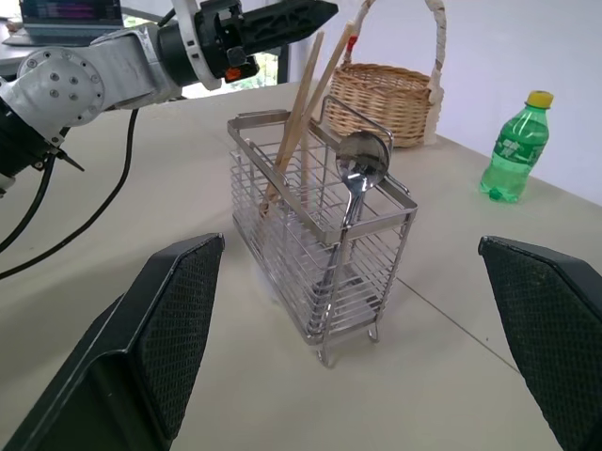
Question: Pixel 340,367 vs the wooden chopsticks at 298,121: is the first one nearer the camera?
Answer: yes

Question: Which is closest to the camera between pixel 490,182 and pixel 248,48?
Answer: pixel 248,48

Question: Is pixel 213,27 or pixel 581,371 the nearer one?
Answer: pixel 581,371

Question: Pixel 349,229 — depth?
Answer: 23.3 centimetres

